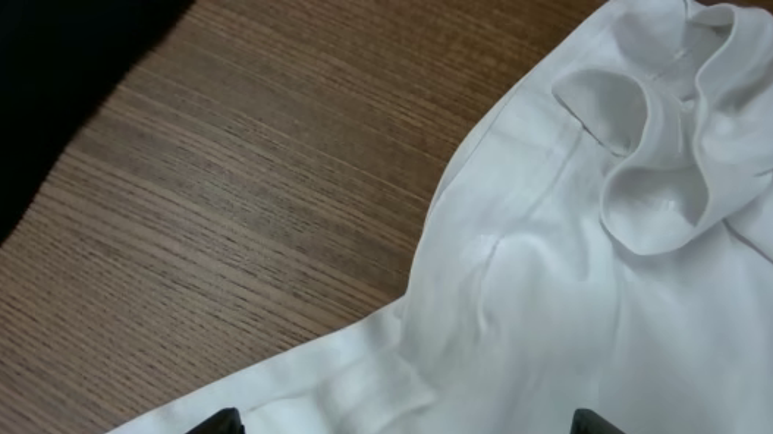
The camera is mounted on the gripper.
which way does the black garment seen at (37, 53) need to move to get to the white cloth seen at (643, 286)? left or right? -> right
Picture-wise, is the black garment seen at (37, 53) up or down from the white cloth seen at (643, 286)? -> up
